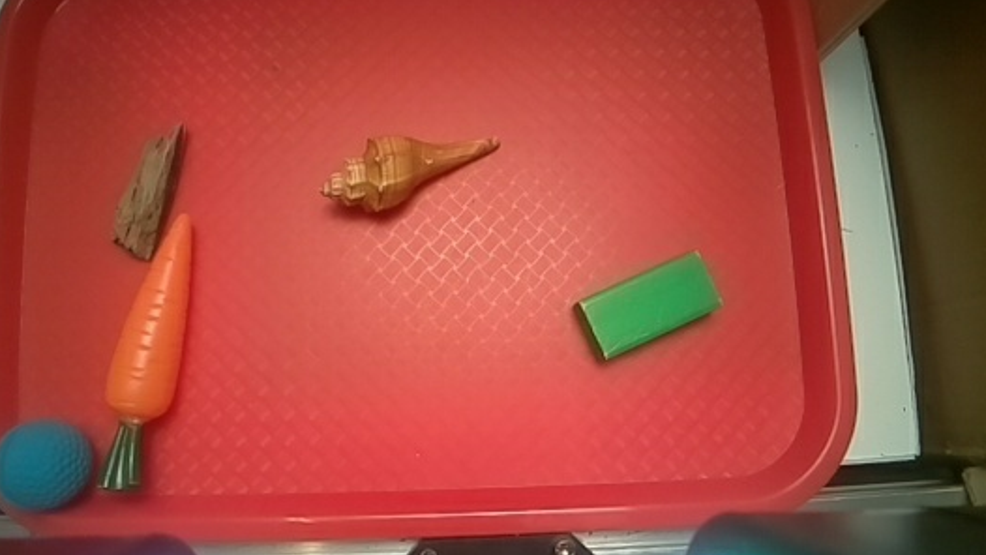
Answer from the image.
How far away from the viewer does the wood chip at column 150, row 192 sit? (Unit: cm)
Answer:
31.6 cm.
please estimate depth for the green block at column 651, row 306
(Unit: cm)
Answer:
30.6 cm.
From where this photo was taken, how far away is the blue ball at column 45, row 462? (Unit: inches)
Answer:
11.2 in.
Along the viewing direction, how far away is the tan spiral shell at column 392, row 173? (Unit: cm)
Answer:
30.8 cm.
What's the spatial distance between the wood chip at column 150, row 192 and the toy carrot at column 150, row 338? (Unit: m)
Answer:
0.078 m.
